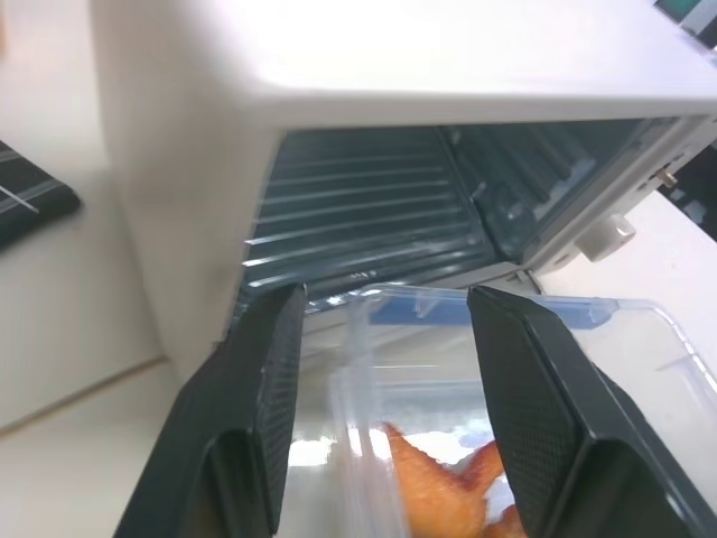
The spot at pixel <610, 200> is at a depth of 25.3 cm.
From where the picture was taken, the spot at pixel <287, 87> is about 9.0 cm away.
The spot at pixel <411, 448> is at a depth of 20.6 cm.
